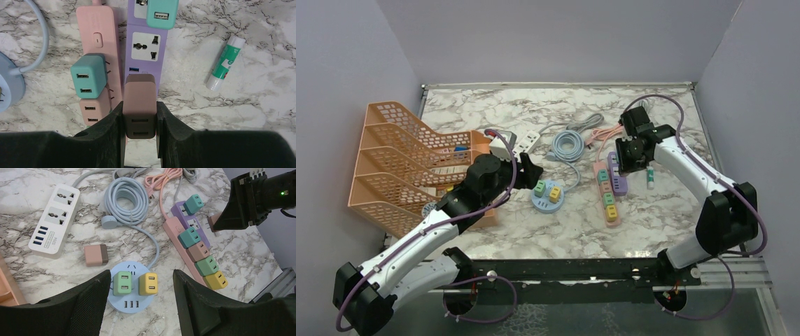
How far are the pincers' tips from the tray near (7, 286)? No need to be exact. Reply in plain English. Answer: approx 0.23 m
